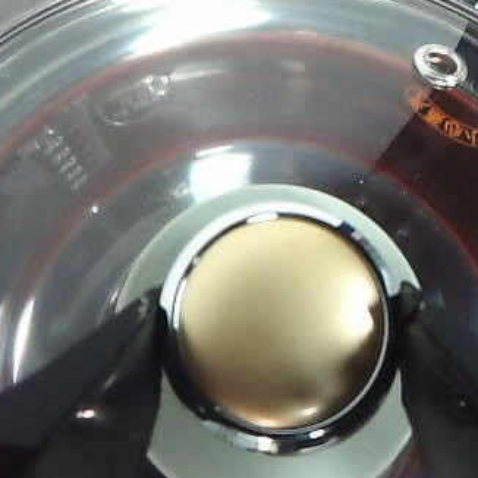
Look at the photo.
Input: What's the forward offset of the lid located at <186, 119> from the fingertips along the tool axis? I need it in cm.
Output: 7.8 centimeters
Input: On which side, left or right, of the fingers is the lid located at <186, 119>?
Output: Left
